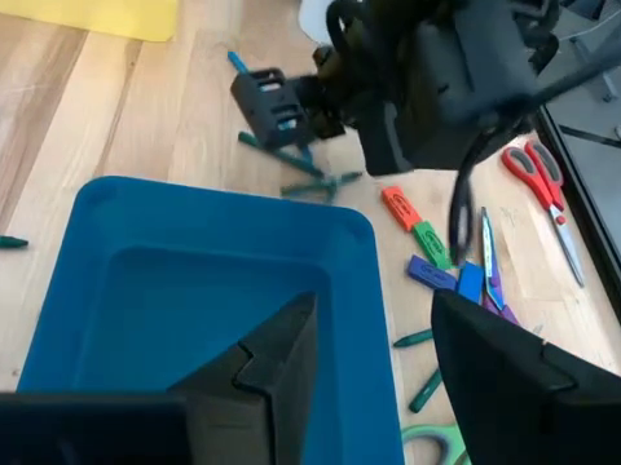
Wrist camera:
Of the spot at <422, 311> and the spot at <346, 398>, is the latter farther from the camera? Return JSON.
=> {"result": false}
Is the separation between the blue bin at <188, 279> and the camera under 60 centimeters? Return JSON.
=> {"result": true}
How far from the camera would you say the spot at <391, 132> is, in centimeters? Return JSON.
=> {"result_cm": 28.5}
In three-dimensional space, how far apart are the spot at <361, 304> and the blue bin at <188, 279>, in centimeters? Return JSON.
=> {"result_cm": 12.5}
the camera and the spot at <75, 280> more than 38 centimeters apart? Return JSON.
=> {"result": false}
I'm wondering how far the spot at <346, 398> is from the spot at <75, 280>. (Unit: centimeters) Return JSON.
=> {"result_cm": 18.5}
